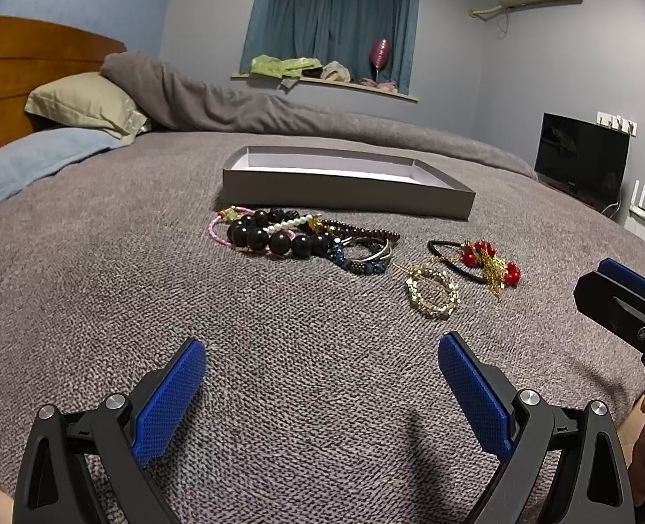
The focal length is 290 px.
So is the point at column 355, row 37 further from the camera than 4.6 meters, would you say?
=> No.
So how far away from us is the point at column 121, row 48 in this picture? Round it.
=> Approximately 1.00 meters.
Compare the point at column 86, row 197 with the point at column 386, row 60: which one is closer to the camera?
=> The point at column 86, row 197.
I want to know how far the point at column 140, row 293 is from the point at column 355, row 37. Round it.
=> Approximately 3.27 meters.
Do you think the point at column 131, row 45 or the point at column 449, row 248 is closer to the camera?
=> The point at column 449, row 248.
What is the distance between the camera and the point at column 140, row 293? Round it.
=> Approximately 0.14 meters.
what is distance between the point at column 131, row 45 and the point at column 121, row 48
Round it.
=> Approximately 0.30 meters.
